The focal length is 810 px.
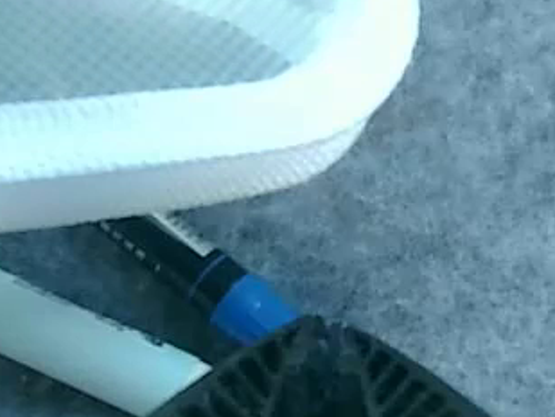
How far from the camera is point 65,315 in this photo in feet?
0.46

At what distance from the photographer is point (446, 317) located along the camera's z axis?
0.14m

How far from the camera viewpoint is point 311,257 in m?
0.14

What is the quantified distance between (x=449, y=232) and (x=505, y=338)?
0.02m

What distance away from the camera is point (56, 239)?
14.5 centimetres

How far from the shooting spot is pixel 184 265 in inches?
5.26

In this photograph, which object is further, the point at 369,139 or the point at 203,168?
the point at 369,139

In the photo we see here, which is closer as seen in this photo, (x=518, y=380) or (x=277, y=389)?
(x=277, y=389)

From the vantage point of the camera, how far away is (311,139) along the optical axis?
0.336 feet

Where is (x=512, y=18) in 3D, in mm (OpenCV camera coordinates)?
(42, -34, 141)

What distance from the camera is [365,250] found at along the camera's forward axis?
0.14m

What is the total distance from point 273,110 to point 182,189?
1.7cm

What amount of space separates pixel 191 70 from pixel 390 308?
0.174 ft

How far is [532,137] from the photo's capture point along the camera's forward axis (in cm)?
13.8

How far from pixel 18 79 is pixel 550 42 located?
9.2cm

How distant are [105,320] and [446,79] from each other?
7.1 centimetres

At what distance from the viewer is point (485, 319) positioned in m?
0.14

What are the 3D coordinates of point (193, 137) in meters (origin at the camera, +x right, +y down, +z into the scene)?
(-0.010, -0.009, 0.102)

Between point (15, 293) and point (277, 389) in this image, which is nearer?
point (277, 389)

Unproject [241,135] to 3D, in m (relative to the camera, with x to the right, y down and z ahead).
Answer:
(-0.004, -0.009, 0.102)

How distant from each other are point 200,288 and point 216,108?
40 mm
